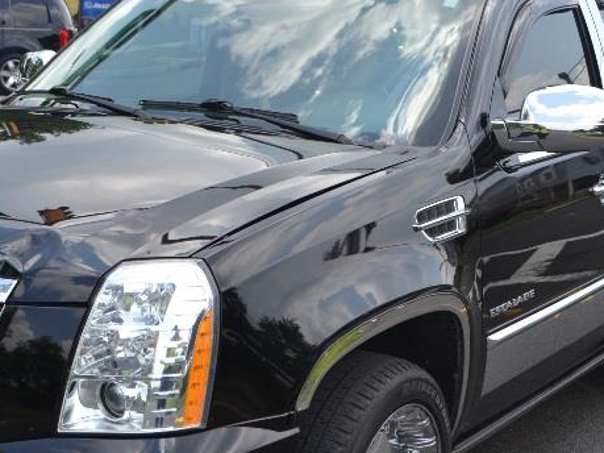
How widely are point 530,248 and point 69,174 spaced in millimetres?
1553

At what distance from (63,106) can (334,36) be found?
0.96m

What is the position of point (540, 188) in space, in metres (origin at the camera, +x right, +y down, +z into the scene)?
(0.78, -0.12, 3.83)

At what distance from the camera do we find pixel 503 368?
3.76 meters

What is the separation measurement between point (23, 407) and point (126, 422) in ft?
0.75

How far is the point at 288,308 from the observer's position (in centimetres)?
271

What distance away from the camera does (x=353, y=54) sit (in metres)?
3.86

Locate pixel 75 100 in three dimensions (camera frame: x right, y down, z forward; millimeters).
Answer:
(-797, -442, 4099)

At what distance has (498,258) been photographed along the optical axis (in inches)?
141

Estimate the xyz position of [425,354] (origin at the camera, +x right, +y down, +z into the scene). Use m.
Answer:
(0.36, 0.38, 3.43)

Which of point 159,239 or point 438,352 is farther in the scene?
point 438,352

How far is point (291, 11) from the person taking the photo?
13.5 ft

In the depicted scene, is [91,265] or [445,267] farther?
[445,267]

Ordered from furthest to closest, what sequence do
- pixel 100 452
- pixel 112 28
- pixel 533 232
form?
pixel 112 28, pixel 533 232, pixel 100 452

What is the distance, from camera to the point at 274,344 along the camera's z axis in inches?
105

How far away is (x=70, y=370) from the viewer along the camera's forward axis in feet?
8.11

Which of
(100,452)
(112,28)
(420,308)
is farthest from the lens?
(112,28)

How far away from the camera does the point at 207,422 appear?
2.53 metres

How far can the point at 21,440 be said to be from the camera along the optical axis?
8.07 feet

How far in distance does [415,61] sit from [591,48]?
1.02m

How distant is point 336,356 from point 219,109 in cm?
130

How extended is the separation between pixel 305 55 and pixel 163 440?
179 cm

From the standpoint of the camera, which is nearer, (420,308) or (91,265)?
(91,265)
